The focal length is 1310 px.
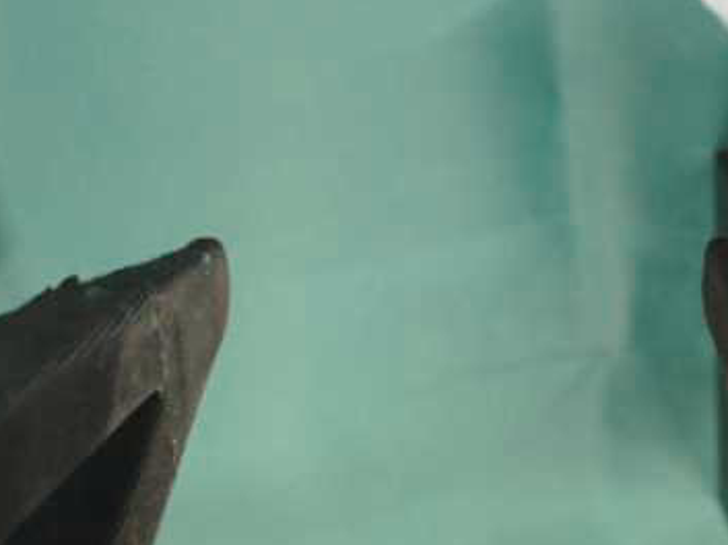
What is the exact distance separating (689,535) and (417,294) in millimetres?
148

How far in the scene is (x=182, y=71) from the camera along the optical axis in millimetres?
377

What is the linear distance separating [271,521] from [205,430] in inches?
1.75

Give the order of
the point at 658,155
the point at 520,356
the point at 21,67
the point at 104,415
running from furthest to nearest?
the point at 520,356 → the point at 658,155 → the point at 21,67 → the point at 104,415

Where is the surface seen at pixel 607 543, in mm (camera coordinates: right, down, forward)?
(88, 99, 477)

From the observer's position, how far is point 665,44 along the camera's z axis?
1.260 feet

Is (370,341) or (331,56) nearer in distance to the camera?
(331,56)

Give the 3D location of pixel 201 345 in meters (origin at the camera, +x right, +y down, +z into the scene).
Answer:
(-0.019, 0.009, 0.159)

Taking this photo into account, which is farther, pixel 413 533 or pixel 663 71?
pixel 413 533

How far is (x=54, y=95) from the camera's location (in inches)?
14.88

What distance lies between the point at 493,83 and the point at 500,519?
0.541 ft

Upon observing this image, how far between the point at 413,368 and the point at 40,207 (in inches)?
5.06

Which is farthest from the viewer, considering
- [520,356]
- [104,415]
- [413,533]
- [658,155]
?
[413,533]

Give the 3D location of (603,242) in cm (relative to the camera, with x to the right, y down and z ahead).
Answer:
(7.6, -0.9, 41.5)

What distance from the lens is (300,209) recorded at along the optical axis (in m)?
0.40

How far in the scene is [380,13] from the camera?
1.222 feet

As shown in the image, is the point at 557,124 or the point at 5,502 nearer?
the point at 5,502

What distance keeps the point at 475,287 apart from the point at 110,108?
0.13 metres

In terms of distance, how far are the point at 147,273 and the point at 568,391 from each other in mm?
310

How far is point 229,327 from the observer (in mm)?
420

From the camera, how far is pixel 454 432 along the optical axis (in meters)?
0.45

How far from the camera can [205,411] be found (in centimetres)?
43.5

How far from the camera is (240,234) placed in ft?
1.32
